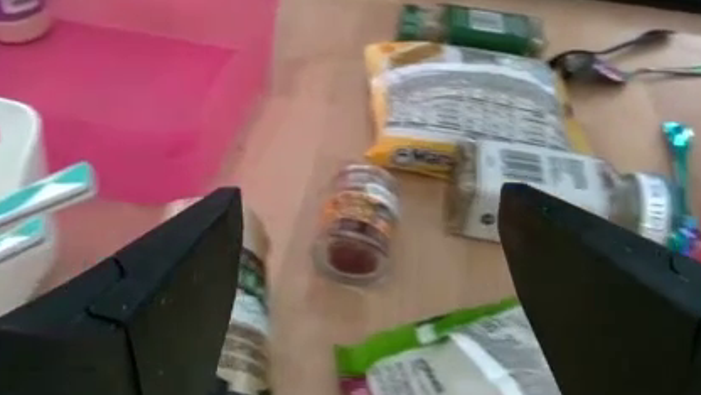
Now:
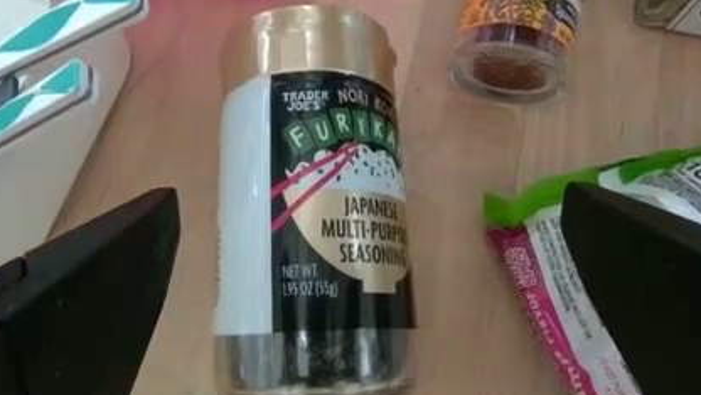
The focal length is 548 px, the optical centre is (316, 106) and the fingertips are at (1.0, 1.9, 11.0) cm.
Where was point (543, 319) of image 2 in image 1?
out of view
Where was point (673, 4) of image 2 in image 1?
[460, 215]
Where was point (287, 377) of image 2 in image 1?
out of view
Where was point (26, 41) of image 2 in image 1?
out of view
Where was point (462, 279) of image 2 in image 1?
out of view
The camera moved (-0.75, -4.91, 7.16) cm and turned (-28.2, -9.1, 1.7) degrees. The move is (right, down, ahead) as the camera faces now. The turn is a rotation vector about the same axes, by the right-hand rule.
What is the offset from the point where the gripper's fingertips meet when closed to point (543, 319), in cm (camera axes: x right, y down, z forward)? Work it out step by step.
In image 1: out of view, so can't triangulate
Depth ~ 16.6 cm
Right of the camera = (x - centre x) * depth / focal length = (543 - 316) * 16.6 / 548 = 6.9 cm
Down from the camera = (y - centre y) * depth / focal length = (319 - 106) * 16.6 / 548 = 6.5 cm
Offset = (right, down, depth) - fingertips = (6.9, 6.5, 16.6) - (1.0, 1.9, 11.0) = (5.9, 4.6, 5.6) cm
Is that point where the fingertips would close? no
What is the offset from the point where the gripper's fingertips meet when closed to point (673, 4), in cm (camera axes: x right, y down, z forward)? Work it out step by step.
In image 1: (460, 215)
Lens distortion: small
With the camera's turn undone = (460, 215) rotated by (28.2, 9.1, -1.7) degrees = (564, -70)
Parallax in x = 564 - 673 = -109 px
Pixels from centre = 564 - 316 = 248 px
Depth = (focal length * move right - pixels from centre * move ahead) / parallax = (548 * (-0.75) - 248 * 7.16) / (-109) = (-411 - 1775.68) / (-109) = -2186.68 / (-109) = 20.1 cm
Right of the camera ~ 13.3 cm
Down from the camera ~ -3.8 cm
Offset = (right, down, depth) - fingertips = (13.3, -3.8, 20.1) - (1.0, 1.9, 11.0) = (12.3, -5.7, 9.1) cm
Is that point where the fingertips would close? no
